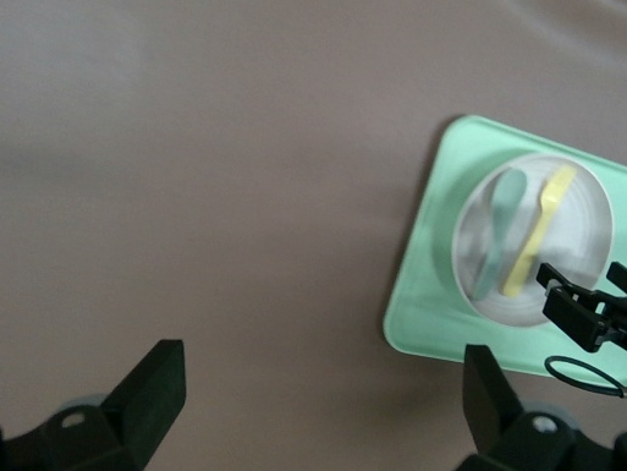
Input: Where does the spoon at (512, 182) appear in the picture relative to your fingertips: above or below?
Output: above
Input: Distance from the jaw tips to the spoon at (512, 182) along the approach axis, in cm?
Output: 34.5 cm
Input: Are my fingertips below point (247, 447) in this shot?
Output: no
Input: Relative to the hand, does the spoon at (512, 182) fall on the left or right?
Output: right
